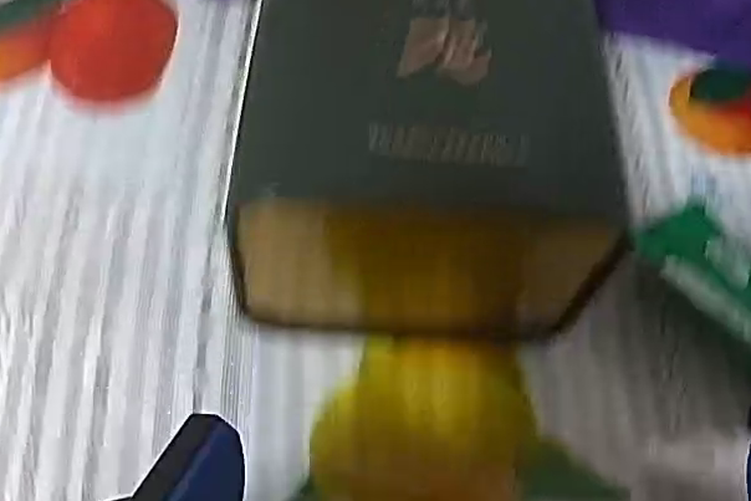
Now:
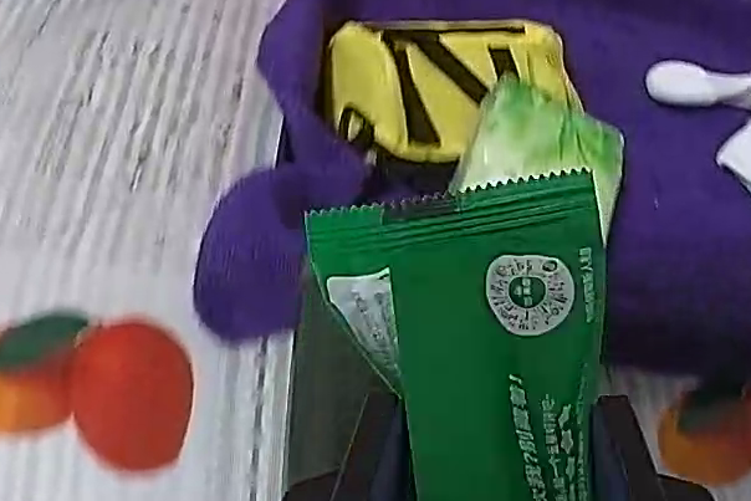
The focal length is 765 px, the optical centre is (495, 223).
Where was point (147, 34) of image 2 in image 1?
out of view
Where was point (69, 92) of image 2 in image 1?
out of view
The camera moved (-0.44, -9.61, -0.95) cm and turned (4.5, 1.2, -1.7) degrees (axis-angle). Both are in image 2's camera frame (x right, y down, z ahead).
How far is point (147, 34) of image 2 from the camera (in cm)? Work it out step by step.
In image 1: out of view, so can't triangulate
Estimated depth ≈ 30.3 cm
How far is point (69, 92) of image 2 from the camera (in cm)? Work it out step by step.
In image 1: out of view, so can't triangulate
Estimated depth ≈ 27.4 cm
